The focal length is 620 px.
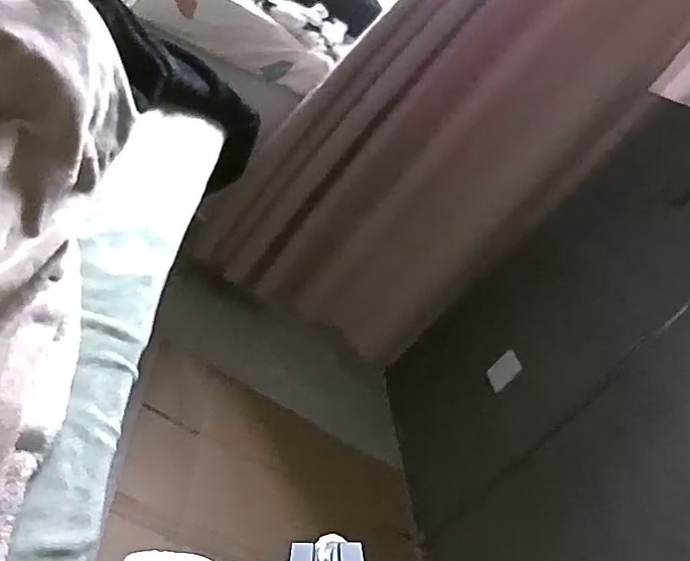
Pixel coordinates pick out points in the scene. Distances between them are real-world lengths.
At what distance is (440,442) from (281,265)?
59.6cm

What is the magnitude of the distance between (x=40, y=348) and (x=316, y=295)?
1.314m

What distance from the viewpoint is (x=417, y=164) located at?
1521mm

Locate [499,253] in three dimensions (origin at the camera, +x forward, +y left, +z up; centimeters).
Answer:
(165.3, -41.6, 8.2)

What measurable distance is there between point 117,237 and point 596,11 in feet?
4.398

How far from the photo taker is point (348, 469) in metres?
1.331

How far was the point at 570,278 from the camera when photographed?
1.402 metres

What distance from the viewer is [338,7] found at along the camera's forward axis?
5.112 feet

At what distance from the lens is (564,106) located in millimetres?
1481

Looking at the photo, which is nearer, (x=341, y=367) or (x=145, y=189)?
(x=145, y=189)

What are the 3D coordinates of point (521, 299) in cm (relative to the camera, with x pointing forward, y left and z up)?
(151.0, -43.9, -3.9)

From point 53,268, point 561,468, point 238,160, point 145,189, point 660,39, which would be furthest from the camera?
point 660,39

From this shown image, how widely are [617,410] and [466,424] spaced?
1.371 feet

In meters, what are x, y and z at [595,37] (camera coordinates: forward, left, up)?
(1.411, -0.628, 0.641)

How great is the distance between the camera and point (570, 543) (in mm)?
961

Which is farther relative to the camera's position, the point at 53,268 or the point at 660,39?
the point at 660,39

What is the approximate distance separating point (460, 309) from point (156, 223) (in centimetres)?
119.0

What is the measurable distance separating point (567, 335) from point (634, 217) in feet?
1.094

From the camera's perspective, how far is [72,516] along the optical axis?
30.2 centimetres

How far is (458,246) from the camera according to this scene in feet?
5.305

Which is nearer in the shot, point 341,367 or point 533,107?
point 533,107

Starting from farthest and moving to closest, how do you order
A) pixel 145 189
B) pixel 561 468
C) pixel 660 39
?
pixel 660 39 > pixel 561 468 > pixel 145 189

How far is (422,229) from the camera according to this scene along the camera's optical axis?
5.283 feet
